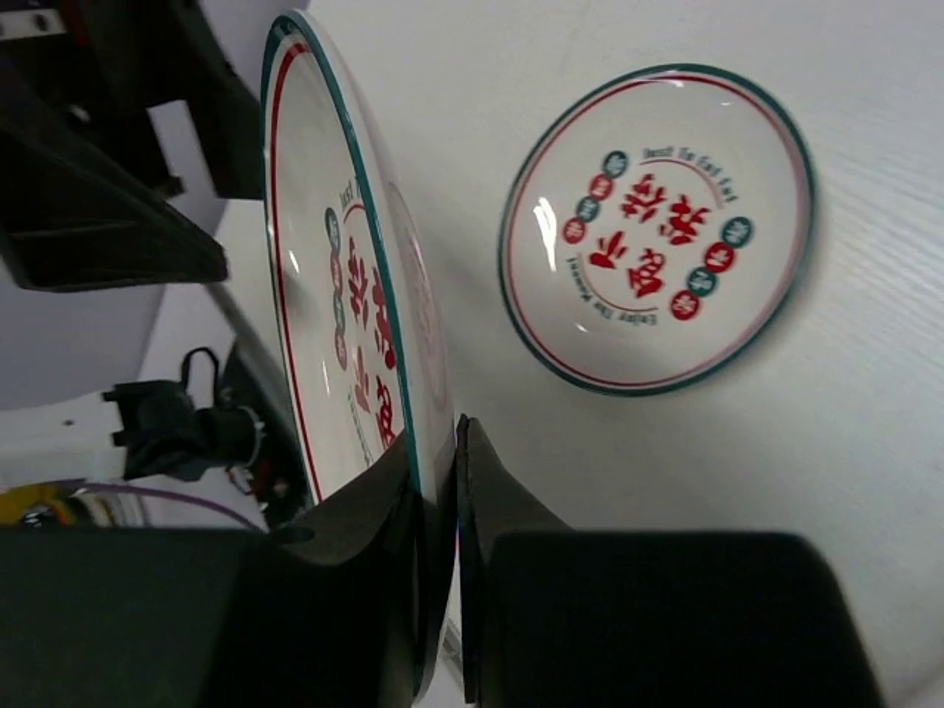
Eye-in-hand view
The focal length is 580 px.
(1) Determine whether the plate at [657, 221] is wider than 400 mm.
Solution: no
